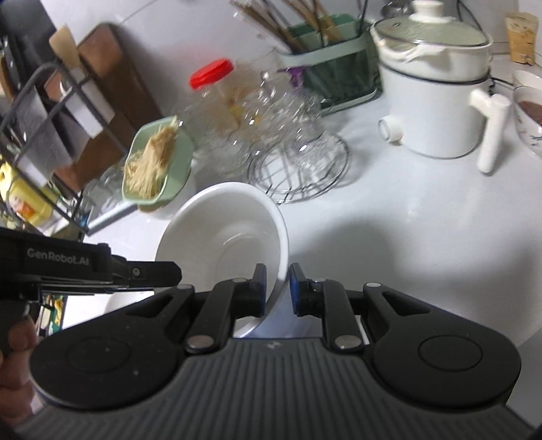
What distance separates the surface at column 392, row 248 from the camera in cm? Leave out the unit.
26.2
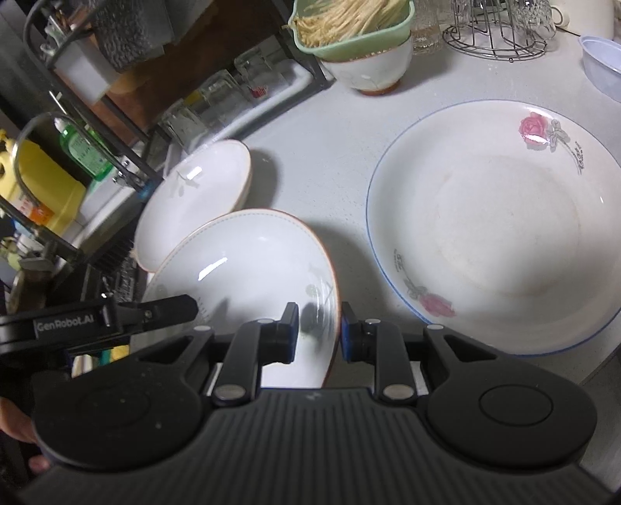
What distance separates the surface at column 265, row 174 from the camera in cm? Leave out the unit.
31.8
